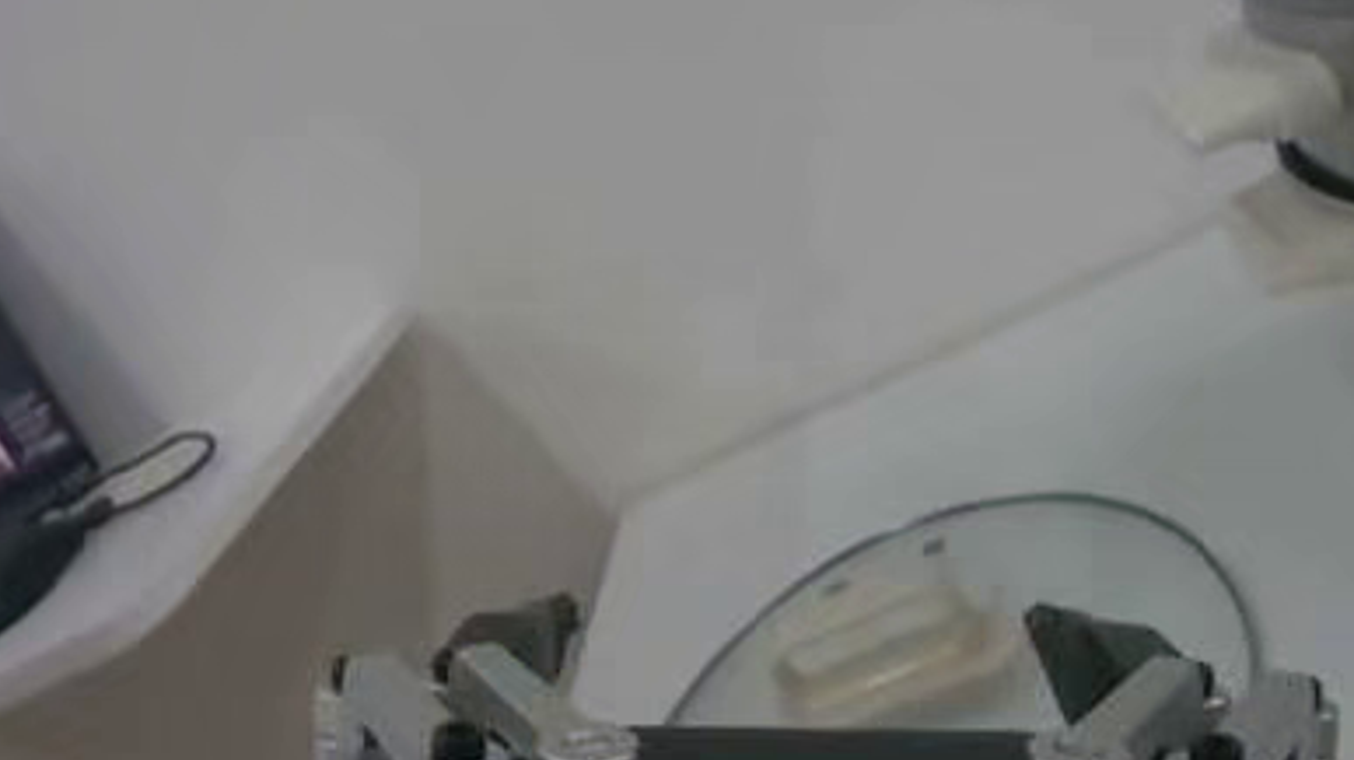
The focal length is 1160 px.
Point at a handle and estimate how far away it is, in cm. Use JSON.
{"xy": [1257, 92], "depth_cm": 35.7}
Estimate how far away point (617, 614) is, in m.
0.71
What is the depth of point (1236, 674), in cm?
42.7
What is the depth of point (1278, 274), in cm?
39.7
